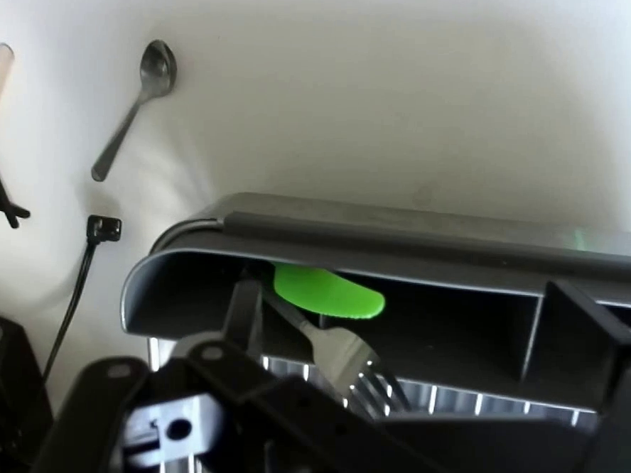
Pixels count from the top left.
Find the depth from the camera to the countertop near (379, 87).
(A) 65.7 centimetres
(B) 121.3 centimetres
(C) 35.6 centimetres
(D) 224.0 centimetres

C

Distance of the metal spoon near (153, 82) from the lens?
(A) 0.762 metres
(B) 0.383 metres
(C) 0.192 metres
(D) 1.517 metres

B

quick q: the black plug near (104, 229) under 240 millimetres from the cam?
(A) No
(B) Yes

A

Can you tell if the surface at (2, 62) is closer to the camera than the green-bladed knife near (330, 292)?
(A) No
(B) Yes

A

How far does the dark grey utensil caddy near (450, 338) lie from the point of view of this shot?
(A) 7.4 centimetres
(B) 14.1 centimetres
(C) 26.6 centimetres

C

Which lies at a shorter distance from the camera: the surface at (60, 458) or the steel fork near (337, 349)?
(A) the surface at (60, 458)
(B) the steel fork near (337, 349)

A

